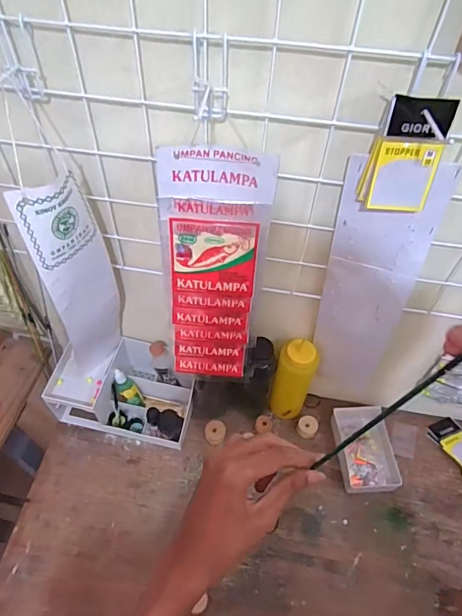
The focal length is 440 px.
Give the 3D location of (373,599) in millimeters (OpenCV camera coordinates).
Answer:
(207, 425, 618)

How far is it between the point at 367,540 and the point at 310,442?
0.569 ft

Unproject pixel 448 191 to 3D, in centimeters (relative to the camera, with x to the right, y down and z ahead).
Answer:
(20.1, -10.7, 42.7)

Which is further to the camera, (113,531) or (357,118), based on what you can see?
(113,531)

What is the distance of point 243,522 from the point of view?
33.1cm

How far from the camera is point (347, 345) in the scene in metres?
0.78

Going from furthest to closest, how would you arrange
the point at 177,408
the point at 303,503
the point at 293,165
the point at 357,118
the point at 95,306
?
the point at 177,408
the point at 303,503
the point at 95,306
the point at 293,165
the point at 357,118

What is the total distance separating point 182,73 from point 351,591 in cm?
69.8

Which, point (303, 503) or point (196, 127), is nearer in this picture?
point (196, 127)

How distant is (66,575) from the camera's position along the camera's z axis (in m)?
0.61

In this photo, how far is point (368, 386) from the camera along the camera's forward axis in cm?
78.0

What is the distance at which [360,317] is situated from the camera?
0.59 metres

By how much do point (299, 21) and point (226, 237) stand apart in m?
0.20

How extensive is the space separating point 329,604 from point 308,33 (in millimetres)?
699

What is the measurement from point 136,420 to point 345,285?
435mm

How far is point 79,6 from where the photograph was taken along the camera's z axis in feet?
1.25

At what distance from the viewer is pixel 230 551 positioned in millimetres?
329

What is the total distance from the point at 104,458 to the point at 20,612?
24.1cm

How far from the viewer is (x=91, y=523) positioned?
658 mm

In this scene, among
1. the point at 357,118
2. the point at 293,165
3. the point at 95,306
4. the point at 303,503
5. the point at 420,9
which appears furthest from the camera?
the point at 303,503

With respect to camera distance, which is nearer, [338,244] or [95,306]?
[338,244]

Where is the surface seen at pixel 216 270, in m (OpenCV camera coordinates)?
(-0.017, -0.043, 0.524)

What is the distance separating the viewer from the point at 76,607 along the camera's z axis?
58.8 cm
